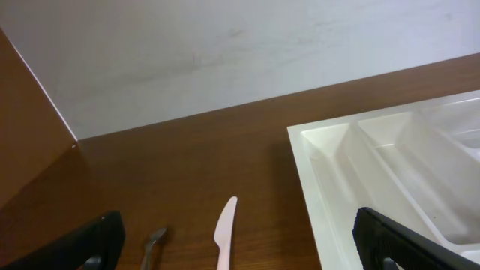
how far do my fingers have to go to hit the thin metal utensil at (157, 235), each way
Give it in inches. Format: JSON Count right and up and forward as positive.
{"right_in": -4.2, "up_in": -7.0, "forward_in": 5.9}

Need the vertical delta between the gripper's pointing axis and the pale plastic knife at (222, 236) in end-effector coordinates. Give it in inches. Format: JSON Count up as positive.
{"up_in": -6.4}

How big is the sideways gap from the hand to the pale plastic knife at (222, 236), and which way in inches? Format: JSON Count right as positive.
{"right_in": -0.9}

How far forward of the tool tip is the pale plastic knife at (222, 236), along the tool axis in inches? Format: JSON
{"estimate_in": 5.4}

